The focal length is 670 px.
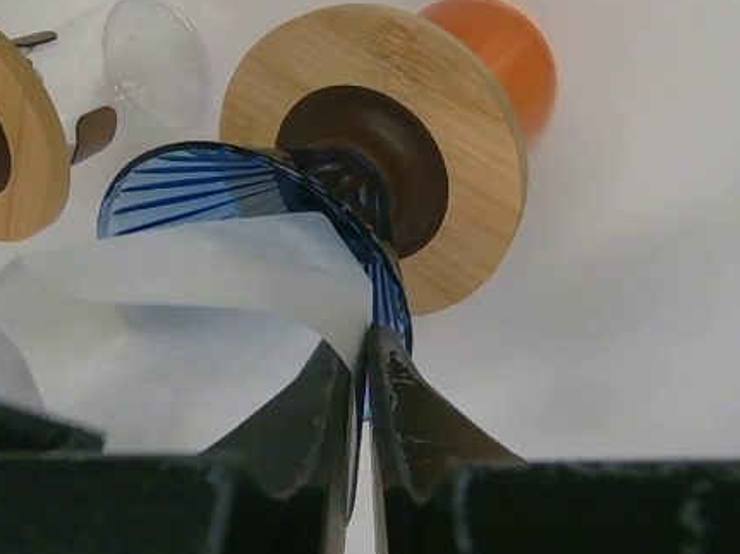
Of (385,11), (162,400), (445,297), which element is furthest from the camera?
(445,297)

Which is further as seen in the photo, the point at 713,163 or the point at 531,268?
the point at 531,268

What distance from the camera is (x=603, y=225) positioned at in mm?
363

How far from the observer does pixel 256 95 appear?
24.5 centimetres

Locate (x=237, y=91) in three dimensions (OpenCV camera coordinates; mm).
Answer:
(-49, -69, 248)

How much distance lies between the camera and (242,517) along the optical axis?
0.135ft

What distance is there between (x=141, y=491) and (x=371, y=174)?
0.200 metres

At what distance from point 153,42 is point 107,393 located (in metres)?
0.311

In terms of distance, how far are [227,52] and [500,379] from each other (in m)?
0.272

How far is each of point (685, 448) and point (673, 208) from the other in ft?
0.530

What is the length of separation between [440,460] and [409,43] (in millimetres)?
167

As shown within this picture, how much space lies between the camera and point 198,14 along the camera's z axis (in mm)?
401

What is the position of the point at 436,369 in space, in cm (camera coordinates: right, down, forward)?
(4.6, 6.3, 46.3)

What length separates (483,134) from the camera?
0.716 feet

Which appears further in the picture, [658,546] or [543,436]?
[543,436]

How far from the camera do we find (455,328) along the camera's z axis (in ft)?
1.441

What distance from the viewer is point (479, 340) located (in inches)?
17.16

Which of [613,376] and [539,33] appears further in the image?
[613,376]

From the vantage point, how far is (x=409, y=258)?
25.4 centimetres

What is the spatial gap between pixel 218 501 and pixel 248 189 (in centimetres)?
15.7

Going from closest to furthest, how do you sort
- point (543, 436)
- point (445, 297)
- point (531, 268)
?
point (445, 297), point (531, 268), point (543, 436)

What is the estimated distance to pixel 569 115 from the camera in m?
0.341

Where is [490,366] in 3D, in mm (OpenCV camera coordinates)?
(79, 58, 443)
